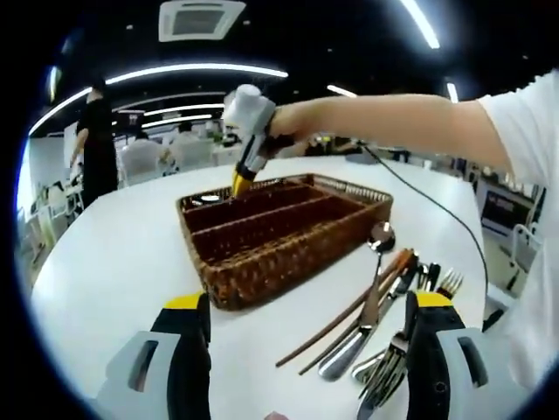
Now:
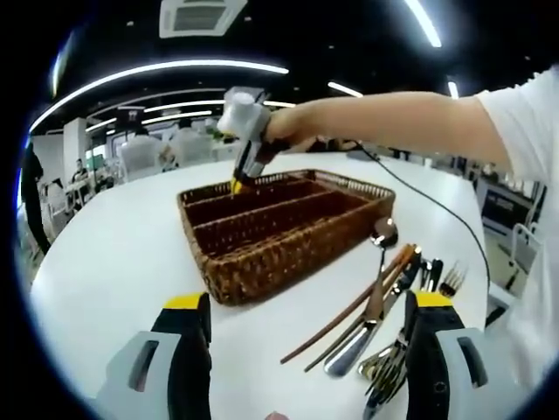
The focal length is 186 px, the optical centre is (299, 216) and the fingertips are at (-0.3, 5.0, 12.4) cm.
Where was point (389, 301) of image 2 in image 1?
[384, 306]
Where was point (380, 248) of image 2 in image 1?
[377, 253]
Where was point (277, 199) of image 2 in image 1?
[274, 204]
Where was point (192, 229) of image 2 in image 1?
[191, 235]
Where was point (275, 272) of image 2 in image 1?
[272, 278]
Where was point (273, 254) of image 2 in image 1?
[269, 260]
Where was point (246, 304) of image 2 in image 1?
[244, 308]
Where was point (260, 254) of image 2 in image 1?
[256, 260]
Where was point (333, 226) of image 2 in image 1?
[329, 232]
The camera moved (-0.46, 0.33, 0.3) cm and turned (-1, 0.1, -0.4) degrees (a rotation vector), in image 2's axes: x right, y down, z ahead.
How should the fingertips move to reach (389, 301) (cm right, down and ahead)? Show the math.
Same point in image 1: (384, 306)
Lens distortion: too large to triangulate
Estimated depth ~ 15.3 cm
Right of the camera ~ 8.8 cm
Down from the camera ~ 8.4 cm
From the fingertips = (right, down, depth) - fingertips = (8.8, 8.4, 15.3) - (-0.3, 5.0, 12.4) = (9.1, 3.4, 2.9) cm
Would the fingertips close on that exact spot? no
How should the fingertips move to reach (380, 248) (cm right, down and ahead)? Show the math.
Same point in image 1: (377, 253)
Lens distortion: small
With the camera's turn undone = (377, 253) rotated by (1, -0.1, 0.4) degrees = (376, 250)
Parallax in x = 376 - 380 = -4 px, too small to triangulate
Estimated depth ~ 23.9 cm
Right of the camera ~ 11.2 cm
Down from the camera ~ 4.6 cm
From the fingertips = (right, down, depth) - fingertips = (11.2, 4.6, 23.9) - (-0.3, 5.0, 12.4) = (11.5, -0.4, 11.5) cm
Would the fingertips close on that exact spot? no
